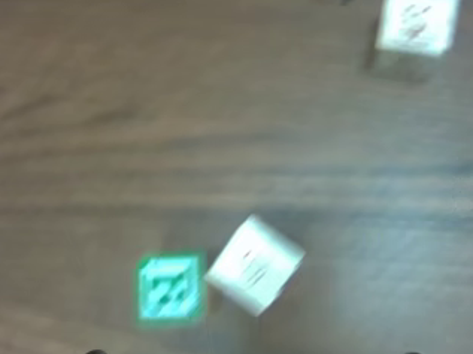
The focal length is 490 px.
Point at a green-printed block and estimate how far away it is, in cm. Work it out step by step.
Position in the image: (170, 286)
Endpoints: (170, 254), (170, 324)
Apparent size = 324 - 254 = 70 px
Actual size ≈ 3.1 cm
Depth = focal length * actual size / apparent size = 490 * 3.1 / 70 = 21.7 cm
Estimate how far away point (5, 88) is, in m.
0.277
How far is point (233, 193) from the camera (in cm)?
25.1
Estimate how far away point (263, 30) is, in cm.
26.4
